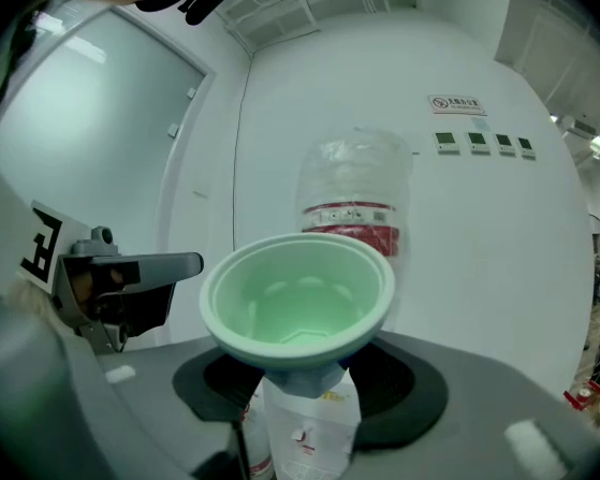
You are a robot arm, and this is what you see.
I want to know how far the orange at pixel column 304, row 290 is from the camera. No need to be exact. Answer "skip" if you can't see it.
skip
For this image, determine the depth of the bottle at pixel column 354, row 197. No need to be exact. Answer "skip" if you can't see it.
294 mm
